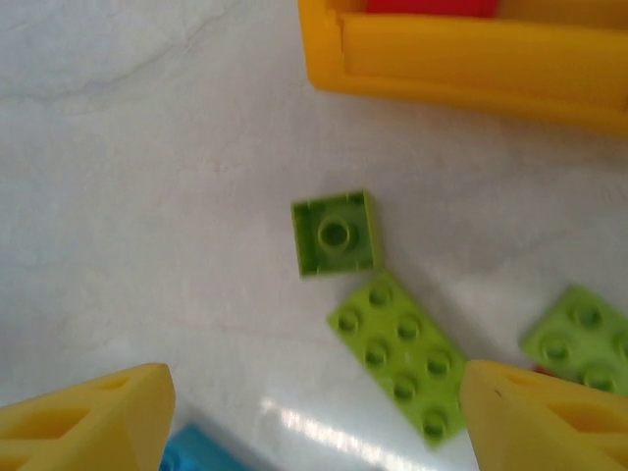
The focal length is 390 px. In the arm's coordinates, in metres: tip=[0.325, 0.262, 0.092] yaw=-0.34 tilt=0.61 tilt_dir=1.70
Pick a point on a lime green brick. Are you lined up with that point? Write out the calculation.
Lime green brick: pixel (391, 334)
Spot straight below the gripper: (362, 337)
Error right in the picture: about 0.011 m
Error up in the picture: about 0.002 m
Picture right, in the arm's axes = (cos(yaw), sin(yaw)) = (cos(-0.34), sin(-0.34)) = (0.943, -0.333)
Picture up, in the arm's axes = (-sin(yaw), cos(yaw)) = (0.333, 0.943)
Move = error right * picture right + error up * picture up = 0.011 * (0.943, -0.333) + 0.002 * (0.333, 0.943) = (0.011, -0.002) m
Target = tip + move = (0.325, 0.262) + (0.011, -0.002) = (0.336, 0.260) m
Distance to move = sqrt(0.011^2 + (-0.002)^2) = 0.011 m
Lined up (within 0.02 m)? 0.011 < 0.02, so yes
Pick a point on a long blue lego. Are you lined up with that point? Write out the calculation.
Long blue lego: pixel (190, 450)
Spot straight below the gripper: (362, 337)
Error right in the picture: about -0.085 m
Error up in the picture: about -0.059 m
Picture right, in the arm's axes = (cos(yaw), sin(yaw)) = (cos(-0.34), sin(-0.34)) = (0.943, -0.333)
Picture up, in the arm's axes = (-sin(yaw), cos(yaw)) = (0.333, 0.943)
Move = error right * picture right + error up * picture up = -0.085 * (0.943, -0.333) + (-0.059) * (0.333, 0.943) = (-0.100, -0.027) m
Target = tip + move = (0.325, 0.262) + (-0.100, -0.027) = (0.225, 0.235) m
Distance to move = sqrt((-0.100)^2 + (-0.027)^2) = 0.104 m
Lined up (within 0.02 m)? 0.104 >= 0.02, so no
